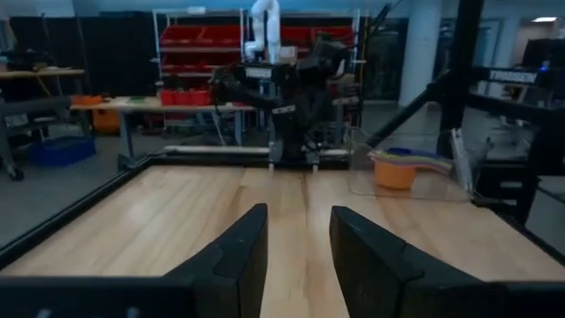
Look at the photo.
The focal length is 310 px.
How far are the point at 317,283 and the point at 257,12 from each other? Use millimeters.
Approximately 2643 millimeters
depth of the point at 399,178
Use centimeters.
Approximately 63.6 centimeters
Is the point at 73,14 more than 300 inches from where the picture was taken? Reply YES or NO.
NO
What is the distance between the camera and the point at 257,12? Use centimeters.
Approximately 261.4 centimeters
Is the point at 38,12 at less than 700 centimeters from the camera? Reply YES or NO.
YES
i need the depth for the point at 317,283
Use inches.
Approximately 14.6 inches
